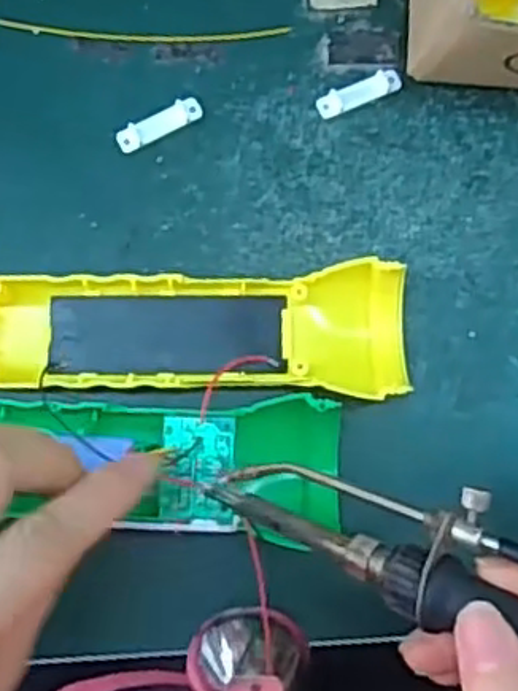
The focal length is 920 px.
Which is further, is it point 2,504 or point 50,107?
point 50,107

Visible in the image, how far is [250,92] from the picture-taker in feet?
1.26

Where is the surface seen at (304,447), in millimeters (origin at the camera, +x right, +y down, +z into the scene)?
(17, 37, 358)

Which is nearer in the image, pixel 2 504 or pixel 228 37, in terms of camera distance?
pixel 2 504

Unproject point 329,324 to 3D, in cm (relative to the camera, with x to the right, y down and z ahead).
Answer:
(2.8, -0.9, 36.7)

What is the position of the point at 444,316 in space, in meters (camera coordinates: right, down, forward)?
(0.075, -0.012, 0.379)

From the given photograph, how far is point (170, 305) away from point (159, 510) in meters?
0.08

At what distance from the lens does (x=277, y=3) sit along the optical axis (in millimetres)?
390

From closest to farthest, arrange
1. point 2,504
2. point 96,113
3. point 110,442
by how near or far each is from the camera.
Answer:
point 2,504 → point 110,442 → point 96,113

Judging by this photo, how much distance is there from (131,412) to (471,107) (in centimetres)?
19.2

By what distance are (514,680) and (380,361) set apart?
0.14 metres

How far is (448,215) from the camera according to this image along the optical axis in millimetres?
384

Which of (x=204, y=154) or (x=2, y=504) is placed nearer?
(x=2, y=504)

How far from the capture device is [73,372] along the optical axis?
35.5 cm

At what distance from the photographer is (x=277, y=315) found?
0.36m

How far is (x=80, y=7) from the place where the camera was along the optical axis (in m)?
0.39

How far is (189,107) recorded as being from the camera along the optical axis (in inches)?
14.94

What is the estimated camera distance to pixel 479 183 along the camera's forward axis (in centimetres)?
38.6

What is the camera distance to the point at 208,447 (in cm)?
34.1

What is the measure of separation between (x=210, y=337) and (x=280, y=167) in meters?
0.08

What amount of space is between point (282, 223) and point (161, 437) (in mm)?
102

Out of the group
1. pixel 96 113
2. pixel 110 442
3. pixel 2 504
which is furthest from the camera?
pixel 96 113

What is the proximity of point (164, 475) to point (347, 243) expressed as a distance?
11.9 cm
